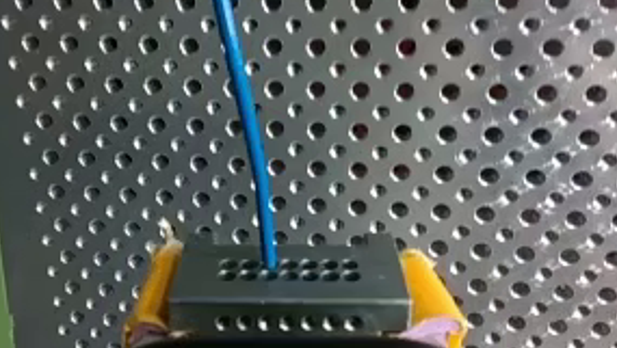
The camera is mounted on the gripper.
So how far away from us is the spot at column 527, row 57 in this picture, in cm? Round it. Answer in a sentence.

The spot at column 527, row 57 appears at a camera distance of 29cm.

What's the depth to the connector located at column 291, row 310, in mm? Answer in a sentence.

Seen from the camera, the connector located at column 291, row 310 lies at a depth of 106mm.

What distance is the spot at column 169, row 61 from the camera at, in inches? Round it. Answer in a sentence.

The spot at column 169, row 61 has a depth from the camera of 12in.

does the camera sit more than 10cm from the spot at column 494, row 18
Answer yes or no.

Yes.

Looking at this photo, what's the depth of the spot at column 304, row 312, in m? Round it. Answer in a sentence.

The distance from the camera to the spot at column 304, row 312 is 0.11m.

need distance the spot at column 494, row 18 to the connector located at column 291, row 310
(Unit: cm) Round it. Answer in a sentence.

The estimated distance from the connector located at column 291, row 310 to the spot at column 494, row 18 is 21cm.

